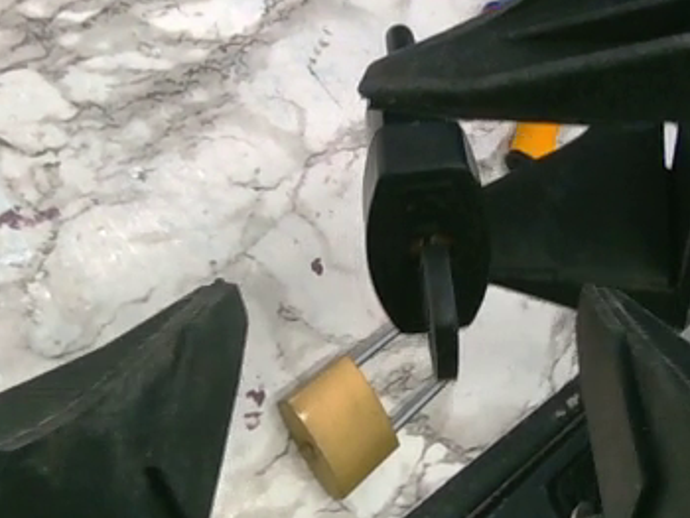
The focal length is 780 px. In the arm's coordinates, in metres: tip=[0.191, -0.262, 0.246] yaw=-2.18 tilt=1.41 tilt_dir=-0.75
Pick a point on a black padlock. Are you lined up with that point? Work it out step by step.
Black padlock: pixel (426, 229)
Where the gripper would land, going straight down: (47, 461)
Gap right in the picture ≈ 0.013 m
Gap up in the picture ≈ 0.025 m
Picture right, in the arm's axes = (cos(yaw), sin(yaw)) = (cos(-2.18), sin(-2.18)) = (-0.572, -0.820)
Picture up, in the arm's axes = (-sin(yaw), cos(yaw)) = (0.820, -0.572)
Move = gap right × picture right + gap up × picture up = 0.013 × (-0.572, -0.820) + 0.025 × (0.820, -0.572) = (0.013, -0.025) m
New position = tip + move = (0.191, -0.262) + (0.013, -0.025) = (0.204, -0.287) m
Distance to move = √(0.013² + (-0.025)²) = 0.028 m
Lined up (within 0.02 m)? 0.028 ≥ 0.02, so no
